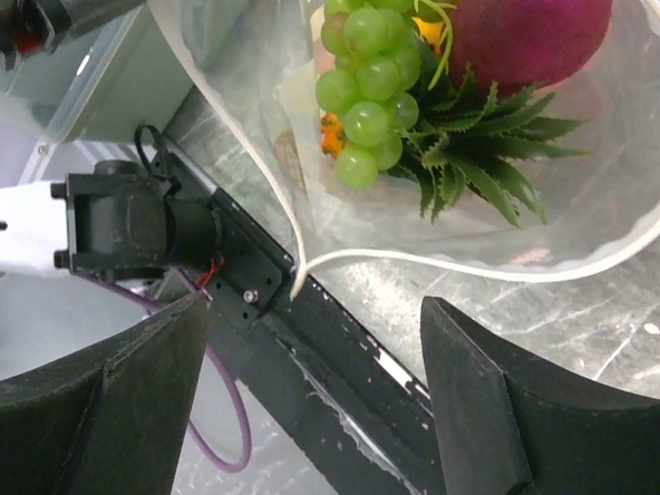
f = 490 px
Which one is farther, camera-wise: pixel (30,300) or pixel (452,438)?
pixel (30,300)
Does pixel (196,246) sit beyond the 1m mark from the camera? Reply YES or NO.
NO
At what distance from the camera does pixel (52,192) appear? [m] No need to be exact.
0.33m
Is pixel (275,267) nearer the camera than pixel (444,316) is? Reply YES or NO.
NO
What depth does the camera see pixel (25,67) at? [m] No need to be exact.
0.38m
